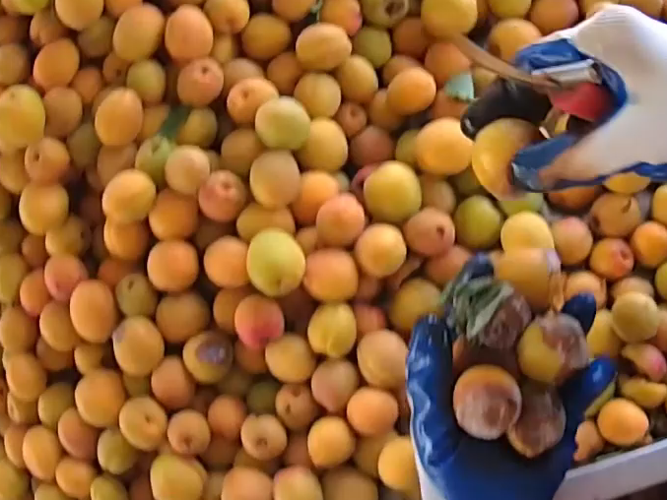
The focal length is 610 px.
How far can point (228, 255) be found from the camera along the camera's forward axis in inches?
17.63

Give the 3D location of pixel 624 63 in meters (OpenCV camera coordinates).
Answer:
(0.121, -0.081, 0.228)

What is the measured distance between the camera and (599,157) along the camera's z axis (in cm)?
23.8

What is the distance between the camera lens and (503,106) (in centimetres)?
27.7

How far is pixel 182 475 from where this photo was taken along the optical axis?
428mm

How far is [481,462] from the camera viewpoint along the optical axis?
30.7cm

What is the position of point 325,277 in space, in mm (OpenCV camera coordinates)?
(-6, 20, 432)

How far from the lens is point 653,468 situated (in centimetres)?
34.5

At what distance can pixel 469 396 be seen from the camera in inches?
11.54

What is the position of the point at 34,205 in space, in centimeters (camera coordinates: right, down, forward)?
(-24.8, -3.6, 45.3)

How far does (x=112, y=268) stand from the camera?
1.582 feet

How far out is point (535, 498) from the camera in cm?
30.6
